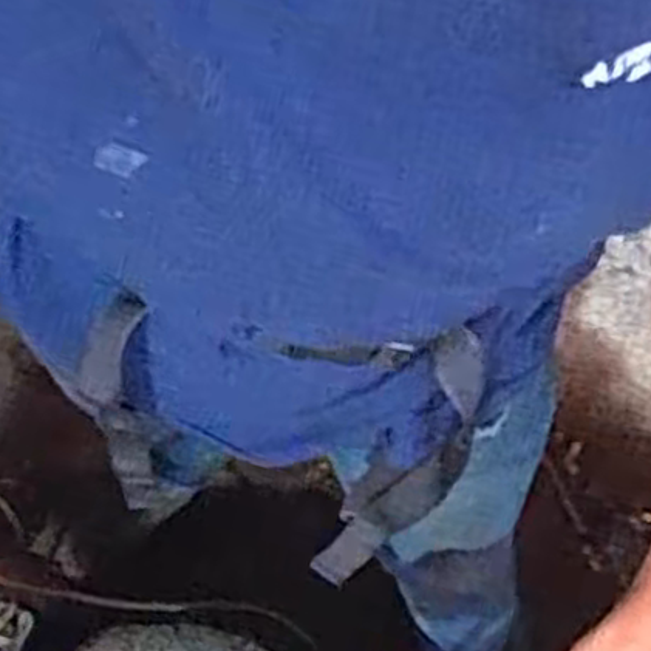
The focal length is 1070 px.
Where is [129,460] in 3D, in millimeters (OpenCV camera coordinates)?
(-111, 76, 596)

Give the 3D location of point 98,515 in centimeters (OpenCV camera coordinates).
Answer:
(-29.0, 24.3, 134.0)

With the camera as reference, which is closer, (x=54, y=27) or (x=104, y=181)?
(x=54, y=27)

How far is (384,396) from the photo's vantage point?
20.26 inches

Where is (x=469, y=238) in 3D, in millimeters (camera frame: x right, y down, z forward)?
(48, -29, 374)

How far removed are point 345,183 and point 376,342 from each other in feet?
0.376

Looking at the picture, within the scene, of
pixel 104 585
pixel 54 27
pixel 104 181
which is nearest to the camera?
pixel 54 27

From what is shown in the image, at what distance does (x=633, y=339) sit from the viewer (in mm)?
1236

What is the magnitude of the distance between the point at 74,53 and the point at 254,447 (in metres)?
0.287

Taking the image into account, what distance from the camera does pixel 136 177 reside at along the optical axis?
0.352 metres

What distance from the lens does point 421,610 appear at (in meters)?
1.058

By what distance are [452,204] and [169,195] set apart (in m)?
0.093

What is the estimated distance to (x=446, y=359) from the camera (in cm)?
47.2

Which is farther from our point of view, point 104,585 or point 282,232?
point 104,585

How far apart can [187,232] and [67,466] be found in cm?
105.8

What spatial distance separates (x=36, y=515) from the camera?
133.1 cm

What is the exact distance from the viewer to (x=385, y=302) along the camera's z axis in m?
0.413

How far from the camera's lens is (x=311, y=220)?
1.189ft

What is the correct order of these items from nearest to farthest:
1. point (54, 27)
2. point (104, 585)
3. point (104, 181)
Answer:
point (54, 27)
point (104, 181)
point (104, 585)

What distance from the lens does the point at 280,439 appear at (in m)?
0.551

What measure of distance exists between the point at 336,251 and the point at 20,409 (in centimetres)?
110.4

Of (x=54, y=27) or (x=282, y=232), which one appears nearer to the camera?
(x=54, y=27)

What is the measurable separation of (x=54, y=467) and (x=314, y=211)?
1090 millimetres
